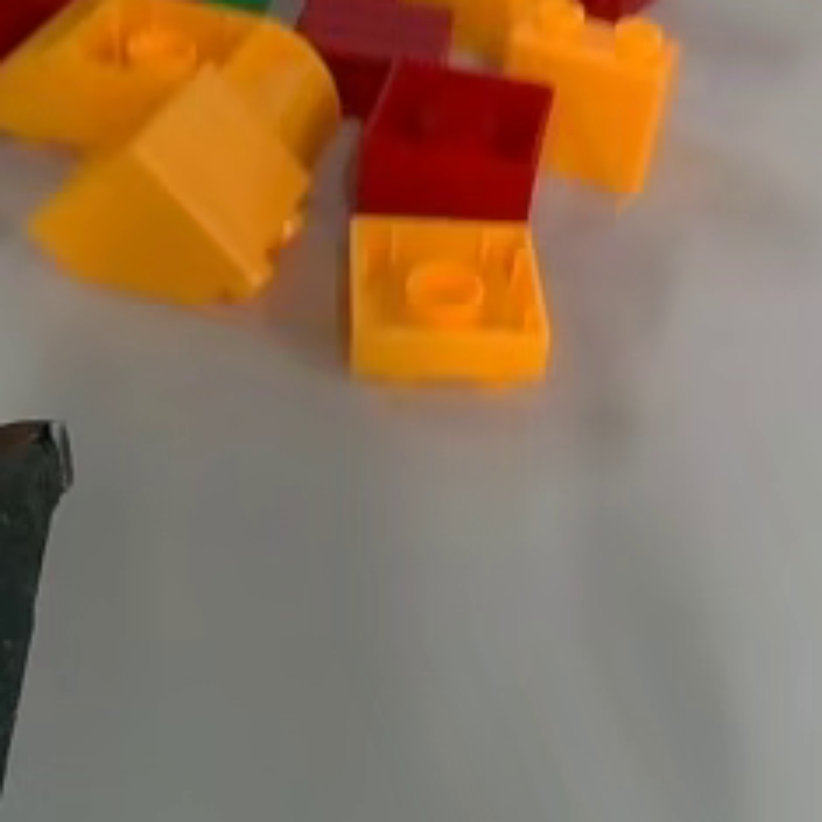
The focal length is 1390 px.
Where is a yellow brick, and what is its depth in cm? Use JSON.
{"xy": [610, 78], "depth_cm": 26.4}
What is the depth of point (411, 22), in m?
0.288
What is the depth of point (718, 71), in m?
0.327
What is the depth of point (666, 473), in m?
0.220
